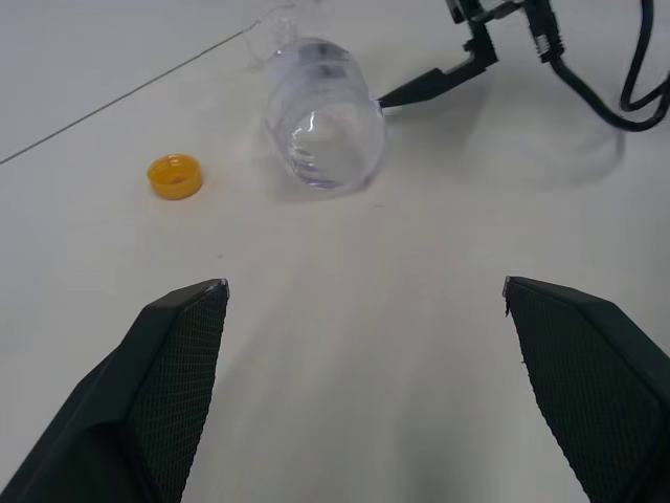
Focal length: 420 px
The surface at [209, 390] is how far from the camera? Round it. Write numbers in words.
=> three inches
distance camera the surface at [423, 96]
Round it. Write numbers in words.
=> eleven inches
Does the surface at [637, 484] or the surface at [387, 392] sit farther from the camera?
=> the surface at [387, 392]
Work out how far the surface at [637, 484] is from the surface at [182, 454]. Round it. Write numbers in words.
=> three inches
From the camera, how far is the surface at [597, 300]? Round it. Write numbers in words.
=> three inches
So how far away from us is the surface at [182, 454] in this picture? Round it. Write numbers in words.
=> three inches
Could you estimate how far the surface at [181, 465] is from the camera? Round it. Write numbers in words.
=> three inches
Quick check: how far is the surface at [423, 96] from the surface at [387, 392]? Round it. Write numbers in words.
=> eight inches
